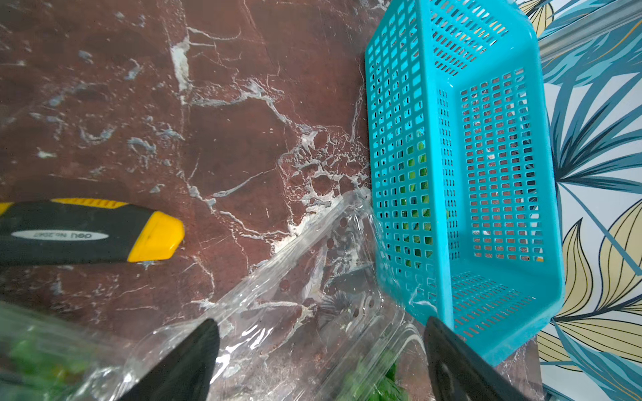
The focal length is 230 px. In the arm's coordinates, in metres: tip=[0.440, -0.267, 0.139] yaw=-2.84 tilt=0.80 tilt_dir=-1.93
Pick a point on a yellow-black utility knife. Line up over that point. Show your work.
Yellow-black utility knife: at (74, 230)
Where the gripper would land: (246, 279)
Offset right in the image ≈ -0.103 m
Offset up in the image ≈ 0.039 m
Image right, in the arm's axes = (cos(yaw), sin(yaw)) = (cos(-2.84), sin(-2.84)) = (-0.955, -0.297)
Image up, in the arm's axes = (-sin(yaw), cos(yaw)) = (0.297, -0.955)
Move = offset right · image right + offset up · image up = -0.103 · (-0.955, -0.297) + 0.039 · (0.297, -0.955) = (0.110, -0.007) m
Target = tip + move = (0.440, -0.267) + (0.110, -0.007) = (0.550, -0.274) m
Distance to move = √(0.110² + (-0.007)²) = 0.110 m
Already lined up (within 0.02 m)? 0.110 ≥ 0.02, so no
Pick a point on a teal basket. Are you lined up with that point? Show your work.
Teal basket: at (464, 201)
Where the gripper would land: (246, 279)
Offset right in the image ≈ 0.337 m
Offset up in the image ≈ 0.084 m
Image right, in the arm's axes = (cos(yaw), sin(yaw)) = (cos(-2.84), sin(-2.84)) = (-0.955, -0.297)
Image up, in the arm's axes = (-sin(yaw), cos(yaw)) = (0.297, -0.955)
Move = offset right · image right + offset up · image up = 0.337 · (-0.955, -0.297) + 0.084 · (0.297, -0.955) = (-0.297, -0.180) m
Target = tip + move = (0.440, -0.267) + (-0.297, -0.180) = (0.143, -0.447) m
Distance to move = √((-0.297)² + (-0.180)²) = 0.347 m
Lined up (within 0.02 m)? 0.347 ≥ 0.02, so no
